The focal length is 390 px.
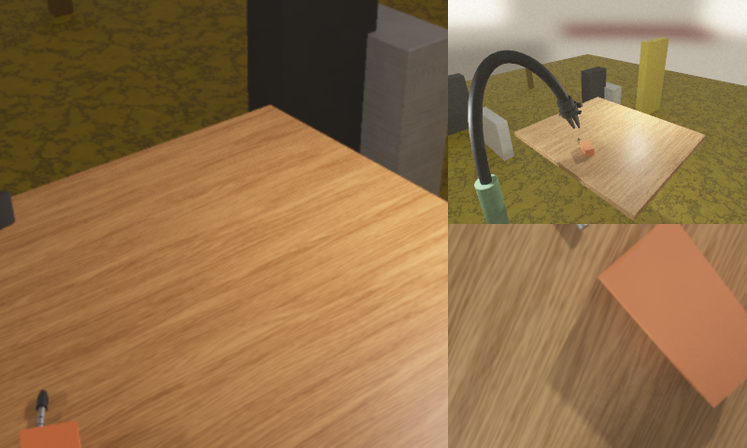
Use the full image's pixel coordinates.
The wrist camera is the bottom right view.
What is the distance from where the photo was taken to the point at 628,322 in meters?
0.228

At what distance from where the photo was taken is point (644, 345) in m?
0.231

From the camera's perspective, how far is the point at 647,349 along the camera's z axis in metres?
0.231

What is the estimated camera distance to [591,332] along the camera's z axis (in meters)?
0.228

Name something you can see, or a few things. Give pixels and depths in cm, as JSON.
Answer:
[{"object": "block", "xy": [688, 311], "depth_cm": 19.1}]

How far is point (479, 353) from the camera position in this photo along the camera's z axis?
22.7 centimetres

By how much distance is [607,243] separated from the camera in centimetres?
22.0

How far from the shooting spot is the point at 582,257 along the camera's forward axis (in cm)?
22.1

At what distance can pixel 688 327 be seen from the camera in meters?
0.193
